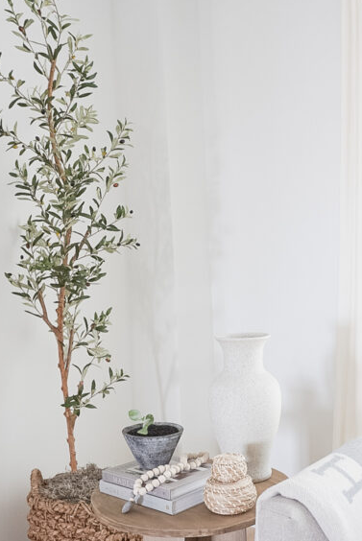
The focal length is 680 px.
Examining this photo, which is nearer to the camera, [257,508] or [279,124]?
[257,508]

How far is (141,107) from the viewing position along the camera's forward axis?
3.02m

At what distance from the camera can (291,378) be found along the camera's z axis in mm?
2831

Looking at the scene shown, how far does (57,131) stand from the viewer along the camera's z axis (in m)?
2.61

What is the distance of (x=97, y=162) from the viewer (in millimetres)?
2424

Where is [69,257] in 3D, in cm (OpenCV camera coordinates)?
(-44, -5, 279)

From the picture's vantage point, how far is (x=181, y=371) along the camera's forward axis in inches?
116

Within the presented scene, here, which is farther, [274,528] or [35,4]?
[35,4]

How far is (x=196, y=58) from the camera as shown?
3114 millimetres

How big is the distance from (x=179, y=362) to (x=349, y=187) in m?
1.04

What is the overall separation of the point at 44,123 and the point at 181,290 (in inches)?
34.9

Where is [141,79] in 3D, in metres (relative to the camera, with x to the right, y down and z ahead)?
(-0.17, -0.82, 3.02)

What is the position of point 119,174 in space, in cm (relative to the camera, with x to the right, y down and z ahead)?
(-22, -34, 249)

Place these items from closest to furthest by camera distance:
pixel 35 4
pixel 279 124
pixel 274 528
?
pixel 274 528 < pixel 35 4 < pixel 279 124

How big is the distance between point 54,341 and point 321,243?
113 centimetres

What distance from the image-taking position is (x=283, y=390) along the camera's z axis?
2.86 m

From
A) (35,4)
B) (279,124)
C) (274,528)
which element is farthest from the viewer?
(279,124)

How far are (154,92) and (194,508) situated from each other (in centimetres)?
186

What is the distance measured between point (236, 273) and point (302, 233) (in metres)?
0.38

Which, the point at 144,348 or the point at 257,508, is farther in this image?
the point at 144,348

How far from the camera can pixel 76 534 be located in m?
2.19

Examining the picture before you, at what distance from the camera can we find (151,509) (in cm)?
174

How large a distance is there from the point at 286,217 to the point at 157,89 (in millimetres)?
772
